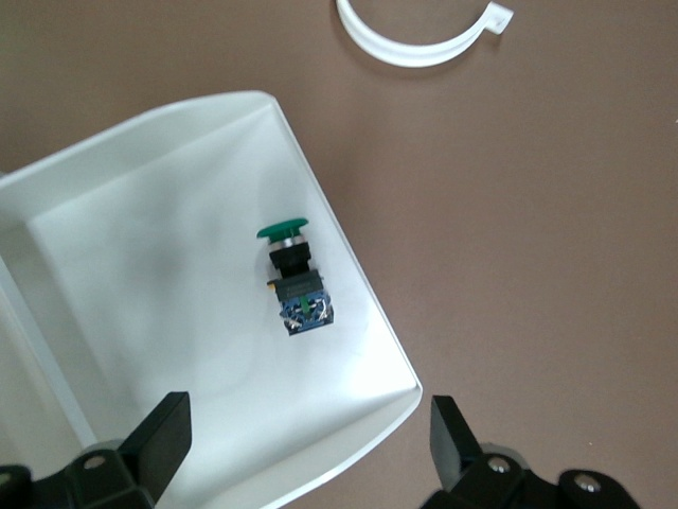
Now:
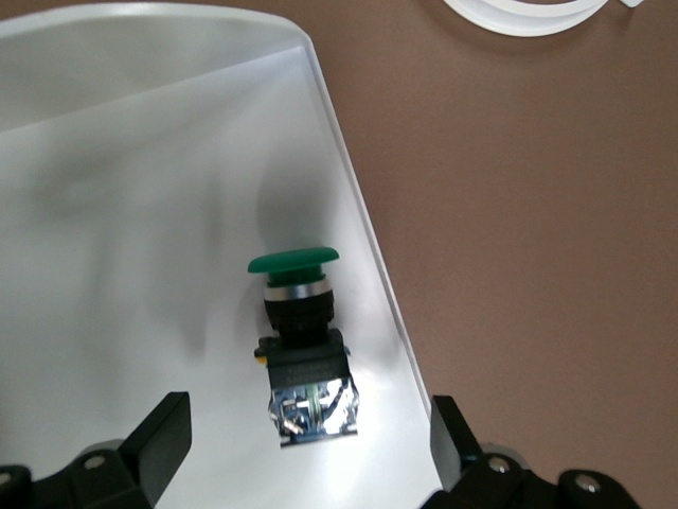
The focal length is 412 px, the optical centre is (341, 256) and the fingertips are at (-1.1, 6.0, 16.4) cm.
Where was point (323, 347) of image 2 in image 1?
[306, 273]
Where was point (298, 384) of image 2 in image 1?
[294, 296]
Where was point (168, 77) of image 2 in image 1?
[191, 139]
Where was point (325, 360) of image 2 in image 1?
[308, 280]
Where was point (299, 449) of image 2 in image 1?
[300, 335]
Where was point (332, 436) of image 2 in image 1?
[318, 325]
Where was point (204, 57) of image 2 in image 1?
[212, 123]
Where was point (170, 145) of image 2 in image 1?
[199, 177]
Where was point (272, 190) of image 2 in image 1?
[265, 191]
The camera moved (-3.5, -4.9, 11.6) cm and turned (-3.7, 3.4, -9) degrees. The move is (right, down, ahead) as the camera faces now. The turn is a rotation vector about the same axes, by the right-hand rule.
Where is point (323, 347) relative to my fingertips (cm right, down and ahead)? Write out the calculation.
Match in image 1: (306, 273)
Lens distortion: small
Without the rotation = (306, 273) rotated by (3.7, -3.4, 9) degrees = (281, 239)
Parallax in y = 239 − 347 = -108 px
Pixels from centre = 239 − 256 = -17 px
Depth = (focal length × move down − pixels from centre × move ahead) / parallax = (412 × (-4.9) − (-17) × 11.6) / (-108) = (-2018.8 − (-197.2)) / (-108) = -1821.6 / (-108) = 16.9 cm
Right of the camera = (x − centre x) × depth / focal length = (323 − 341) × 16.9 / 412 = -0.7 cm
Down from the camera = (y − centre y) × depth / focal length = (347 − 256) × 16.9 / 412 = 3.7 cm
Offset = (right, down, depth) − fingertips = (-0.7, 3.7, 16.9) − (-1.1, 6.0, 16.4) = (0.4, -2.3, 0.5) cm
Between the fingers? no
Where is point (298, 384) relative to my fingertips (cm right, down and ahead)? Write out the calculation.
Match in image 1: (294, 296)
Lens distortion: small
Without the rotation = (294, 296) rotated by (3.7, -3.4, 9) degrees = (266, 260)
Parallax in y = 260 − 384 = -124 px
Pixels from centre = 260 − 256 = 4 px
Depth = (focal length × move down − pixels from centre × move ahead) / parallax = (412 × (-4.9) − 4 × 11.6) / (-124) = (-2018.8 − 46.4) / (-124) = -2065.2 / (-124) = 16.7 cm
Right of the camera = (x − centre x) × depth / focal length = (298 − 341) × 16.7 / 412 = -1.7 cm
Down from the camera = (y − centre y) × depth / focal length = (384 − 256) × 16.7 / 412 = 5.2 cm
Offset = (right, down, depth) − fingertips = (-1.7, 5.2, 16.7) − (-1.1, 6.0, 16.4) = (-0.6, -0.8, 0.3) cm
Between the fingers? yes
